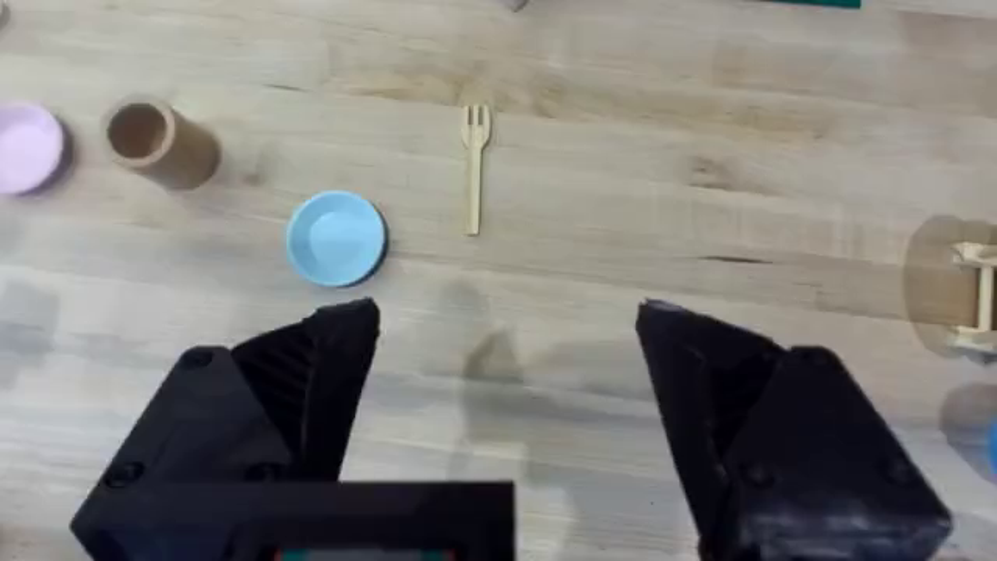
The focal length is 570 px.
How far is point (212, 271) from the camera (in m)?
0.47
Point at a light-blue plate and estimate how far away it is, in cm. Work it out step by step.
Location: (337, 239)
Edge pixels: (287, 239), (387, 239)
Size in pixels = 387 - 287 = 100 px
True size ~ 8.0 cm
Depth = focal length * true size / size in pixels = 570 * 8.0 / 100 = 45.6 cm
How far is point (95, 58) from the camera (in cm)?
49.5
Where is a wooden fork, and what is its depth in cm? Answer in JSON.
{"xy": [474, 164], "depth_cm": 47.2}
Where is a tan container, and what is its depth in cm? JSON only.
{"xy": [153, 139], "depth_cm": 45.8}
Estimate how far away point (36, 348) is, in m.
0.46
